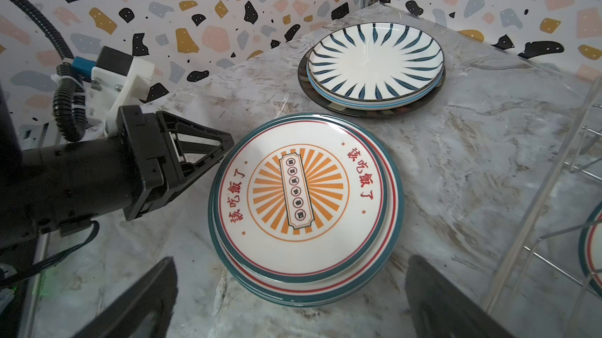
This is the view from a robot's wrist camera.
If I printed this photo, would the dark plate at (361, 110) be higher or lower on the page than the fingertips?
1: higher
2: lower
1
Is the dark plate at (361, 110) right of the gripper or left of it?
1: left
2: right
2
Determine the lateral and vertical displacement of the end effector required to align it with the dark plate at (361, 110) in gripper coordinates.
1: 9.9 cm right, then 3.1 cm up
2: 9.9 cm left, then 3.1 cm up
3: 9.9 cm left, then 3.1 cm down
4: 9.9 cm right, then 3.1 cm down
4
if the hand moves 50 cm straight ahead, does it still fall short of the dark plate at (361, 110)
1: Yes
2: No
2
